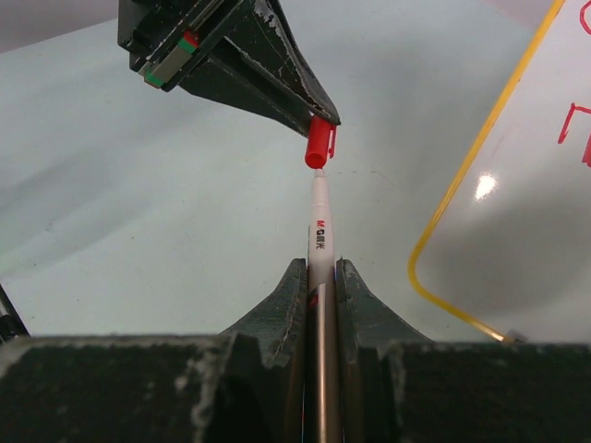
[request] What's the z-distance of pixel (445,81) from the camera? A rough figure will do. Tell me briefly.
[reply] From the lens, pixel (445,81) is about 48 cm away.
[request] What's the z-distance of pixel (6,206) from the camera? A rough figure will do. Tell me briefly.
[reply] From the lens, pixel (6,206) is about 35 cm away.
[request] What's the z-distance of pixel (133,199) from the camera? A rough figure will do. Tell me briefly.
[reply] From the lens, pixel (133,199) is about 36 cm away.
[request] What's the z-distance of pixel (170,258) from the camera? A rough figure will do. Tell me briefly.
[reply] From the lens, pixel (170,258) is about 33 cm away.
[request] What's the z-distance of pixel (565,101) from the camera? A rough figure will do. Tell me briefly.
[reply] From the lens, pixel (565,101) is about 25 cm away.
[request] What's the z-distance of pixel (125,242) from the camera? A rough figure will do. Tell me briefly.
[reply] From the lens, pixel (125,242) is about 33 cm away.
